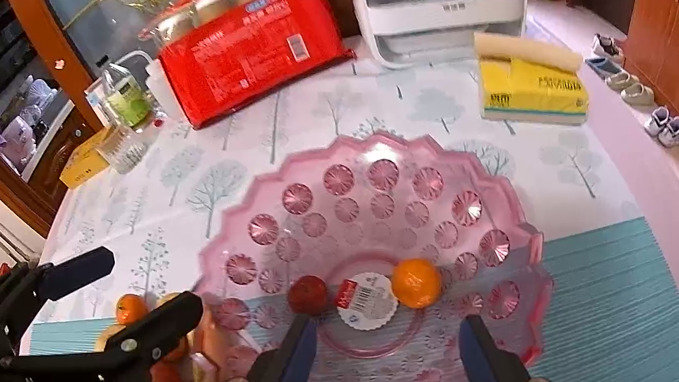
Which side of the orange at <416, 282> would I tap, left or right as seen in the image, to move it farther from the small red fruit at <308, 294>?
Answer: left
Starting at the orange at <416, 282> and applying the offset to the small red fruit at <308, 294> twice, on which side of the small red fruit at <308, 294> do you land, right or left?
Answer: left
